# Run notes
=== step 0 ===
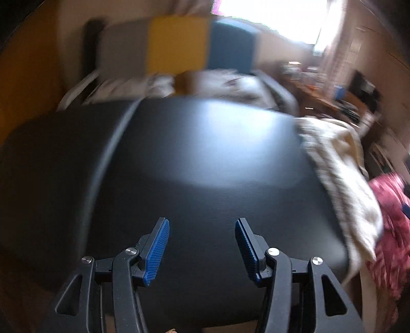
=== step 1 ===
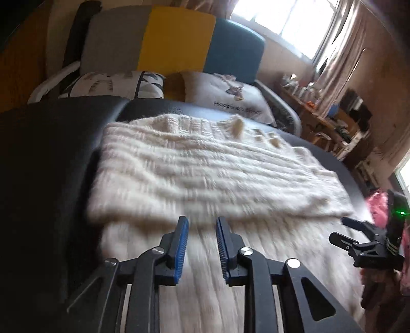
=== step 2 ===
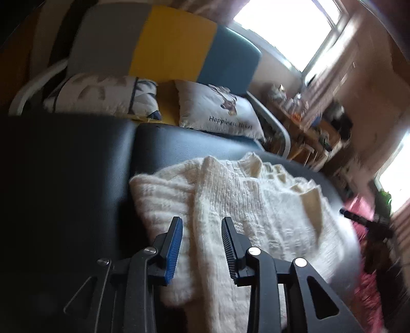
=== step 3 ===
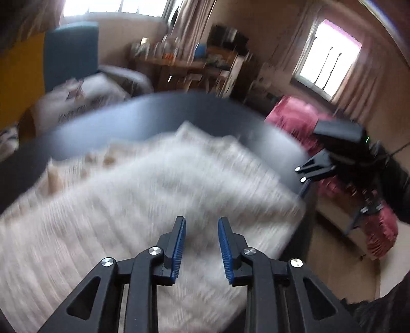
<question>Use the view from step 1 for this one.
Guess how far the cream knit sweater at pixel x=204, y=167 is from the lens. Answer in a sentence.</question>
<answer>Measured from the camera, the cream knit sweater at pixel x=204, y=167 is 6.7 inches away.</answer>
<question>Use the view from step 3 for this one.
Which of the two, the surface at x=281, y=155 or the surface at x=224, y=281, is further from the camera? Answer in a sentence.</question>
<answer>Of the surface at x=281, y=155 and the surface at x=224, y=281, the one farther from the camera is the surface at x=281, y=155.</answer>
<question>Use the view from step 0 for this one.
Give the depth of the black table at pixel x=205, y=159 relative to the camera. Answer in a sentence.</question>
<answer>The black table at pixel x=205, y=159 is at a depth of 11.5 inches.</answer>
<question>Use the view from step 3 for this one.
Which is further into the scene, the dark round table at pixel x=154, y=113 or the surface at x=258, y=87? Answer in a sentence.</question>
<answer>Out of the dark round table at pixel x=154, y=113 and the surface at x=258, y=87, the one further from the camera is the surface at x=258, y=87.</answer>
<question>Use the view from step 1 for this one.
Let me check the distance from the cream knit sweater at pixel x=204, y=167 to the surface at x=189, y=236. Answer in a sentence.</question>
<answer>In the real scene, the cream knit sweater at pixel x=204, y=167 and the surface at x=189, y=236 are separated by 3.0 inches, point to point.</answer>
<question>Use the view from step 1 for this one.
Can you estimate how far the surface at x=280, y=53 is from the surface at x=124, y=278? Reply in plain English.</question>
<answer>Straight-line distance, the surface at x=124, y=278 to the surface at x=280, y=53: 63.6 inches.</answer>
